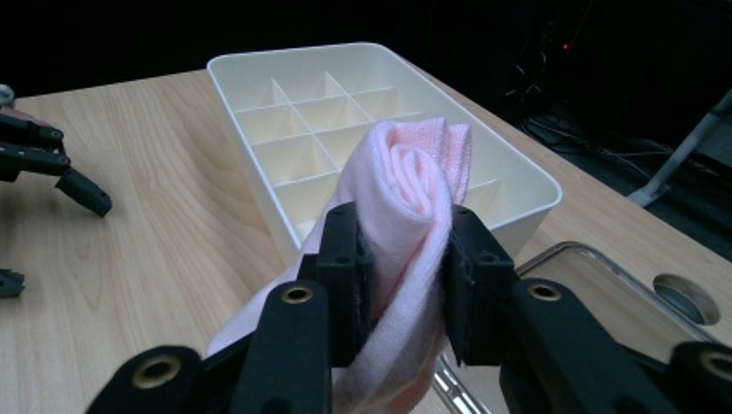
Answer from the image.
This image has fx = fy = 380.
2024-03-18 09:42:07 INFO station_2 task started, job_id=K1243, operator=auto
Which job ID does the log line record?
K1243
Depth check: is the point at x=206, y=166 in front of the point at x=265, y=245 from the camera's point of view? Yes or no?
No.
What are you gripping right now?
A rolled pink cloth
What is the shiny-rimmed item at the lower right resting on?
It is resting on the light wooden tabletop.
Looking at this photo, is the rolled pink cloth near x=406, y=214 or the point at x=487, y=376 farther from where the picture was taken? Answer in a sentence.
Between the point at x=487, y=376 and the rolled pink cloth near x=406, y=214, the one that lies farther from the camera is the point at x=487, y=376.
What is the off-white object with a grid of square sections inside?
A divided storage box
